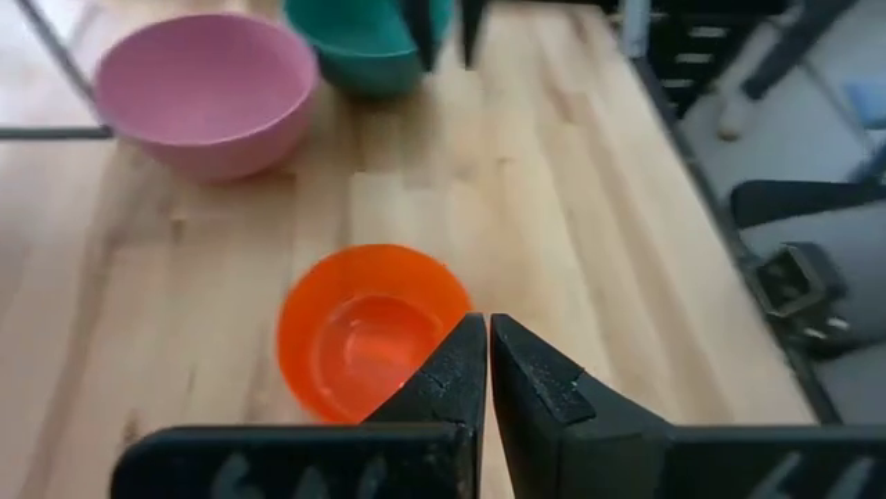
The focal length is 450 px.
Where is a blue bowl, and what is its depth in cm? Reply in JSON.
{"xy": [355, 32], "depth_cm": 45.1}
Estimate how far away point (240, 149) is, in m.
0.30
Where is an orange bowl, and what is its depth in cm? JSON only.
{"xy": [377, 304], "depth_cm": 31.6}
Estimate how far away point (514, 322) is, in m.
0.10
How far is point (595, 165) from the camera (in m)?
0.42
